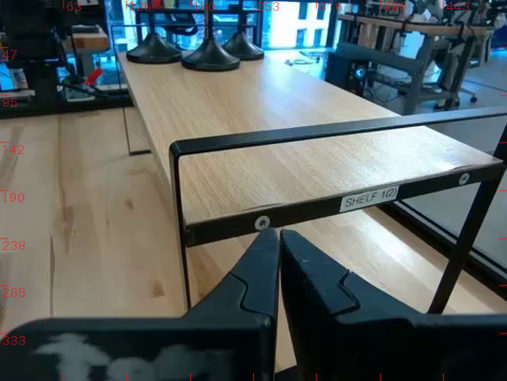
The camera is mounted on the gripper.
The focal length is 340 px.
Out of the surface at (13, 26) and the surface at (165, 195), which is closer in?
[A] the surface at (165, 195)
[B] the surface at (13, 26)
A
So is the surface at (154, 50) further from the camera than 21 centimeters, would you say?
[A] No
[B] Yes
B
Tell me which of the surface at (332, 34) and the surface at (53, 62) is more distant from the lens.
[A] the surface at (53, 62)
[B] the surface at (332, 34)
B
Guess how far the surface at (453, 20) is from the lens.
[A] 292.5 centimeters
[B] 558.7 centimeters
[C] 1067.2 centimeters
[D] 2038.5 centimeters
A
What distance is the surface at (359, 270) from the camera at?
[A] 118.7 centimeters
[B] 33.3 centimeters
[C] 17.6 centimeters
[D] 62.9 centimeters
B
